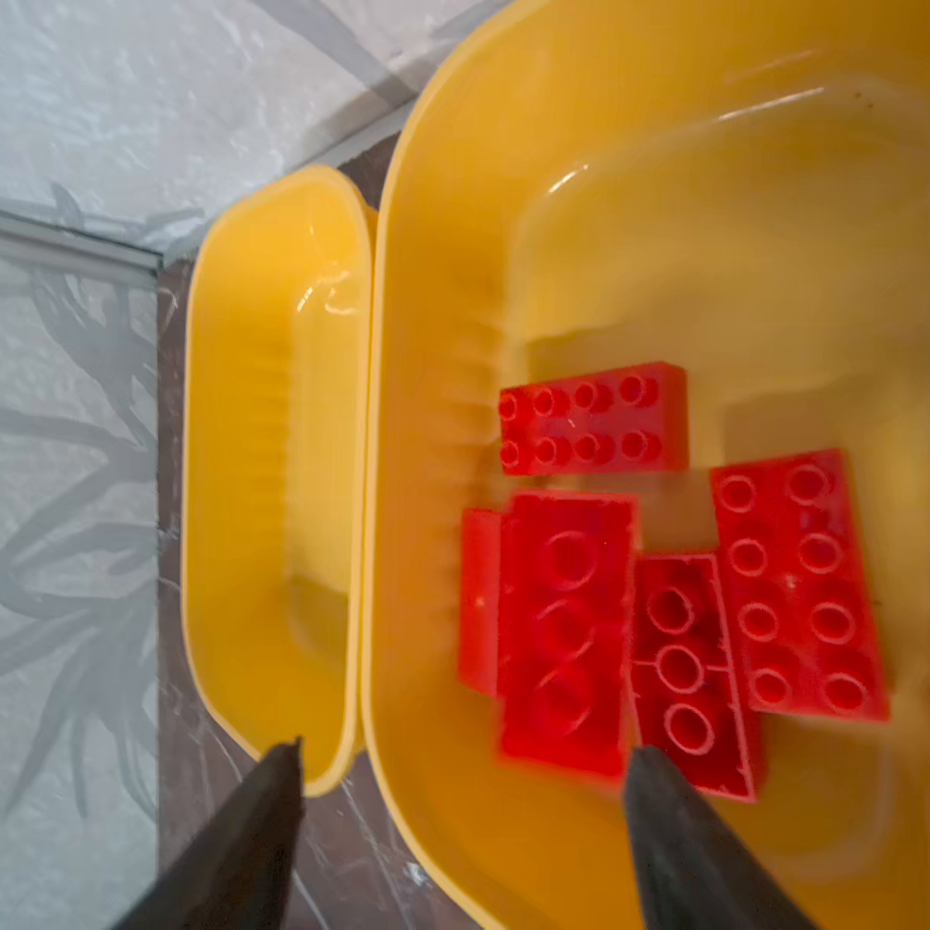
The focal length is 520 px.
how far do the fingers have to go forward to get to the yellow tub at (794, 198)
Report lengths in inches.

Approximately 4.1in.

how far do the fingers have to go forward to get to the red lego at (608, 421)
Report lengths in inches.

Approximately 4.0in.

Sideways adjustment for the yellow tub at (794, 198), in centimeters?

9.9cm right, approximately.

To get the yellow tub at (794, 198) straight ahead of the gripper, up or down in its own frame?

You'd move up.

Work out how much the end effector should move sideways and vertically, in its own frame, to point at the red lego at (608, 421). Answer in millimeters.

Go 53mm right and 22mm up.

